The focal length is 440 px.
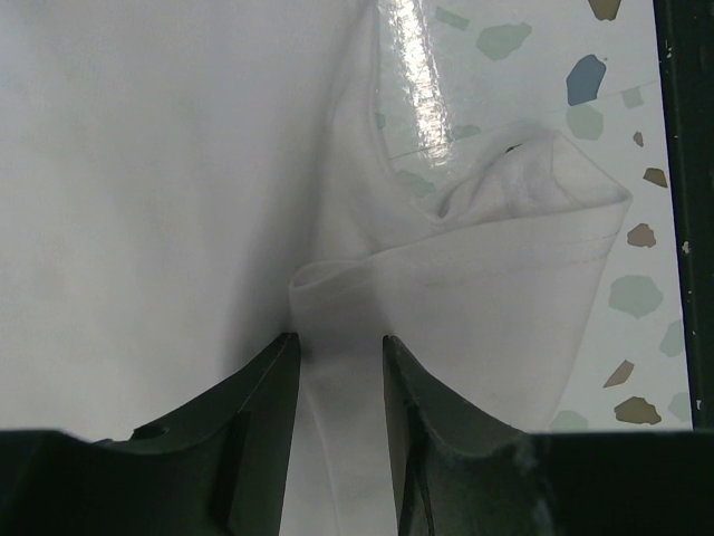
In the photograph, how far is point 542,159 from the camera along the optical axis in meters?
0.137

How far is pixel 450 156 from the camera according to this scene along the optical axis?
14.2 centimetres

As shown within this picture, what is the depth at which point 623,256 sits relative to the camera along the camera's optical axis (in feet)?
0.507

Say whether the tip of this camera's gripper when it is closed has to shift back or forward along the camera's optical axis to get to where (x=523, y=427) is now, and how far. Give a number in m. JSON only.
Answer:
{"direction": "forward", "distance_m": 0.020}

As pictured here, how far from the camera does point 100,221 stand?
141 mm

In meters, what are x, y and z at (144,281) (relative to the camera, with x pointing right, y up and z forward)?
(-0.075, -0.004, 0.147)

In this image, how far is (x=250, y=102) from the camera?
0.134m

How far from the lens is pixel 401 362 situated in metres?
0.114

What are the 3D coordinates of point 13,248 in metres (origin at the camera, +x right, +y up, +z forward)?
(-0.115, 0.008, 0.141)

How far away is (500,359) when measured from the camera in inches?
6.27

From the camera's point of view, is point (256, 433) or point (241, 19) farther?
point (241, 19)

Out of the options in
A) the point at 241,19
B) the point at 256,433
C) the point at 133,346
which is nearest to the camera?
the point at 256,433

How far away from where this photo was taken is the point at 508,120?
140 millimetres

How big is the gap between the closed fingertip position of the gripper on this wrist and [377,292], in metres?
0.022

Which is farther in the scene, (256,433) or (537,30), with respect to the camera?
(537,30)

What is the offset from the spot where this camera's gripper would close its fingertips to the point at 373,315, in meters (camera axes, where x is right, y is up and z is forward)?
(0.011, 0.009, 0.004)

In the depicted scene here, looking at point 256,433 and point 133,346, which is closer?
point 256,433

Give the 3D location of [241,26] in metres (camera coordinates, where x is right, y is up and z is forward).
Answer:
(-0.037, 0.073, 0.129)

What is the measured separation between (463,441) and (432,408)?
0.019 m

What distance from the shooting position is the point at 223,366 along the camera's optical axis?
15.6 centimetres

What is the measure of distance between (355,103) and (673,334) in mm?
146

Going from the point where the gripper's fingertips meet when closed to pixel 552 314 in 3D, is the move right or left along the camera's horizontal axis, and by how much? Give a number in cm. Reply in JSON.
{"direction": "right", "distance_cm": 7.5}

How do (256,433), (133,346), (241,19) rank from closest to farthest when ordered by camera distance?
(256,433), (241,19), (133,346)

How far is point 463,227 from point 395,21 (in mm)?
67

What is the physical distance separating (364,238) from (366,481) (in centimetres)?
9.8

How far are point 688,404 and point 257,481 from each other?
17.5 cm

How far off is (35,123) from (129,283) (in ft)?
0.183
